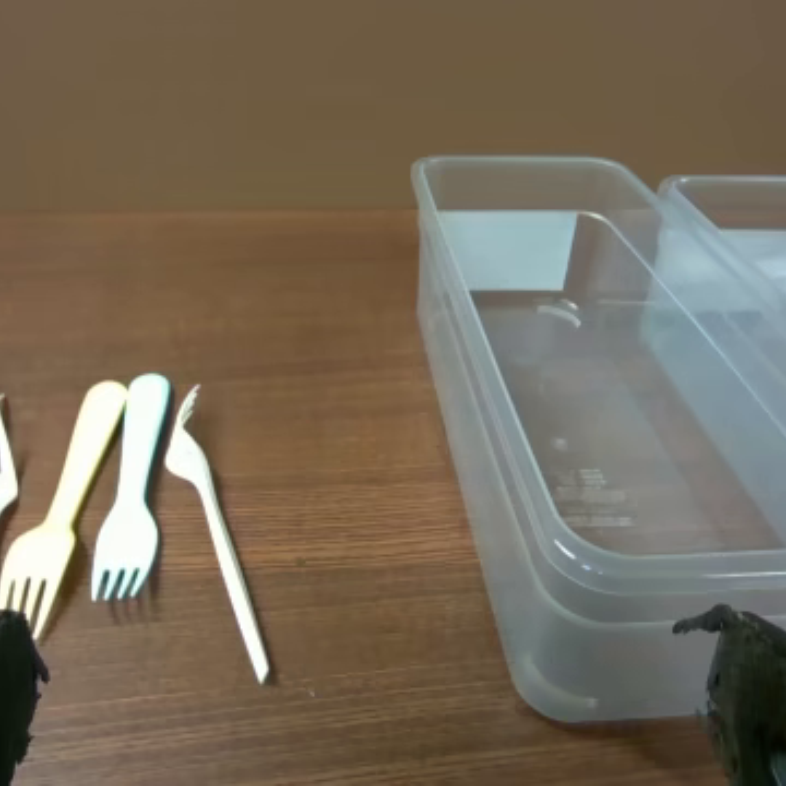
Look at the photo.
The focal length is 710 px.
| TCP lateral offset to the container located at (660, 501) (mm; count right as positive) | 136 |
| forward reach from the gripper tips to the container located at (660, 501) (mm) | 212 |
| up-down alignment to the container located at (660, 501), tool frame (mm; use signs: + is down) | 123 |
